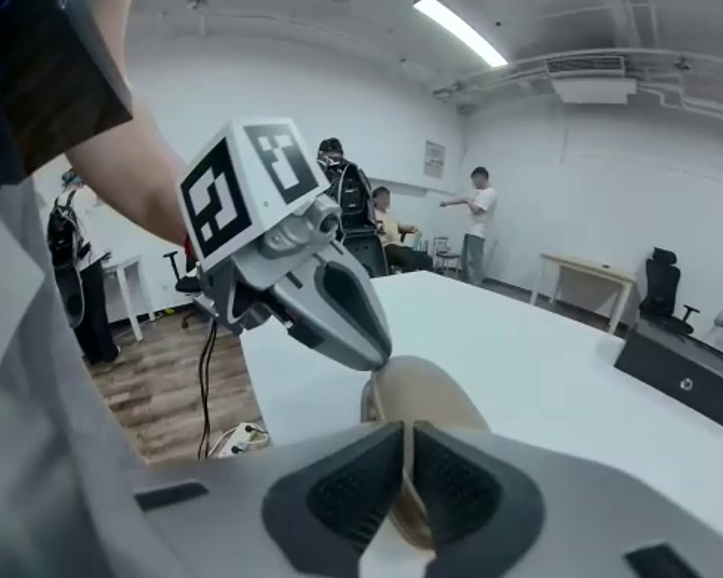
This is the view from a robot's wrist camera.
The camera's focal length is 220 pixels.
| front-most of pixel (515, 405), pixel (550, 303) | pixel (515, 405) |
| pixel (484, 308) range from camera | 47 centimetres |
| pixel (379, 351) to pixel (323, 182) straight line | 14 centimetres |
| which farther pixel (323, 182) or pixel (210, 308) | pixel (210, 308) |
